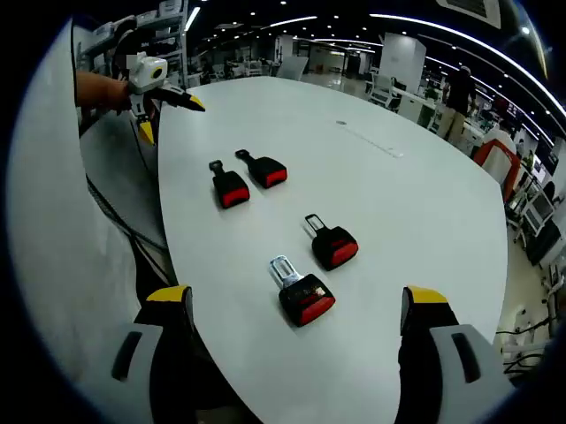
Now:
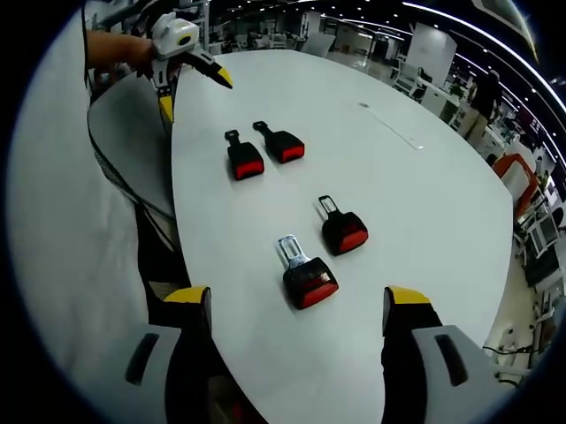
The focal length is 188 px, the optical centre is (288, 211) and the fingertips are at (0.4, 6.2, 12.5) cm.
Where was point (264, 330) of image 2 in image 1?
[265, 350]
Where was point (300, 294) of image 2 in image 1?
[298, 311]
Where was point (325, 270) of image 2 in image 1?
[319, 285]
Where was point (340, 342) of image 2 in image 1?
[344, 352]
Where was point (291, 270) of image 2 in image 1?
[286, 289]
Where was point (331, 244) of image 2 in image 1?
[322, 259]
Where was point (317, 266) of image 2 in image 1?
[311, 282]
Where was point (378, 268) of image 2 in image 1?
[374, 276]
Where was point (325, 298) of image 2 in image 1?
[324, 312]
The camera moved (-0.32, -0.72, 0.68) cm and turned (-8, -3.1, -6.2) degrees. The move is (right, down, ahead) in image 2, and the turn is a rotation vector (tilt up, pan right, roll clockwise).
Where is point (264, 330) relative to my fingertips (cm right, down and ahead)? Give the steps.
Match in image 1: (265, 350)
Lens distortion: too large to triangulate
Depth ~ 17.5 cm
Right of the camera ~ -2.6 cm
Down from the camera ~ 13.1 cm
From the fingertips = (right, down, depth) - fingertips = (-2.6, 13.1, 17.5) - (0.4, 6.2, 12.5) = (-3.0, 6.9, 5.0) cm
Between the fingers? no
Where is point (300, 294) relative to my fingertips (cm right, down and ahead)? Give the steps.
Match in image 1: (298, 311)
Lens distortion: too large to triangulate
Depth ~ 18.4 cm
Right of the camera ~ 1.3 cm
Down from the camera ~ 8.8 cm
From the fingertips = (right, down, depth) - fingertips = (1.3, 8.8, 18.4) - (0.4, 6.2, 12.5) = (0.9, 2.6, 5.9) cm
Between the fingers? no
